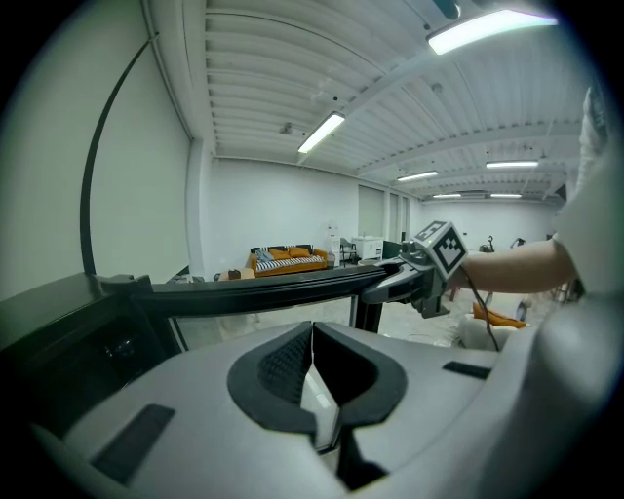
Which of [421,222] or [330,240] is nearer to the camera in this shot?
[330,240]

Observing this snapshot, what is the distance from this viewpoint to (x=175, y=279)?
4.178 ft

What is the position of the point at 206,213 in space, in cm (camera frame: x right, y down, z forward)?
(-194.6, -66.6, 237.2)

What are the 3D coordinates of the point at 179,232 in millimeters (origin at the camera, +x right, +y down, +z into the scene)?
(-1787, -236, 1620)

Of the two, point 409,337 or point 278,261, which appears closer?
point 409,337

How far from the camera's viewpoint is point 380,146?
8.960 feet

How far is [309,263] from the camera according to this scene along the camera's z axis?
3.441 m

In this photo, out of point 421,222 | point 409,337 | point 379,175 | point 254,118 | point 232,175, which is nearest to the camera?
point 409,337

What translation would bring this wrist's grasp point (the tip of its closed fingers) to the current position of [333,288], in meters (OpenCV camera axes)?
(0.025, 0.004, 0.100)

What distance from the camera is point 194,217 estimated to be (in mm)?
1892

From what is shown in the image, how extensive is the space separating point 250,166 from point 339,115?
2.468m

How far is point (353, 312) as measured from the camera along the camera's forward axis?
0.233m

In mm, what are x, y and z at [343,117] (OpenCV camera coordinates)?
(414, -1686, 1485)

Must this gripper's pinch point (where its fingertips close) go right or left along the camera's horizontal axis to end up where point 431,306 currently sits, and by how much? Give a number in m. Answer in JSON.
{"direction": "right", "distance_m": 0.209}

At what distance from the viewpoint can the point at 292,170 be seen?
3.588 meters

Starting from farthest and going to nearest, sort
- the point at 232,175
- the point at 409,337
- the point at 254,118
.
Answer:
the point at 232,175 → the point at 254,118 → the point at 409,337

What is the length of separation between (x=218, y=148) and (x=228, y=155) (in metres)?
0.275

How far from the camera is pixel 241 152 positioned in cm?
280.8

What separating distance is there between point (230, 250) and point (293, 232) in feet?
5.360

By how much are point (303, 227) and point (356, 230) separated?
195.5cm

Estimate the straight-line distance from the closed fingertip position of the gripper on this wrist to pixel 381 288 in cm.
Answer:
13.6

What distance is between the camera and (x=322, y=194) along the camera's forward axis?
160.47 inches

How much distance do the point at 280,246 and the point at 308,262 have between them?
87.0 centimetres

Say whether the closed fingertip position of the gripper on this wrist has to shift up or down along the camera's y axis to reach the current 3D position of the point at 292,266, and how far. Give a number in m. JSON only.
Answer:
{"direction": "down", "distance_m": 0.322}

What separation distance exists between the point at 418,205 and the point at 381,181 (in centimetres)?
281.6

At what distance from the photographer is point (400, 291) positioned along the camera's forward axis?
0.204 metres

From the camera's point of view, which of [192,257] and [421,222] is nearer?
[192,257]
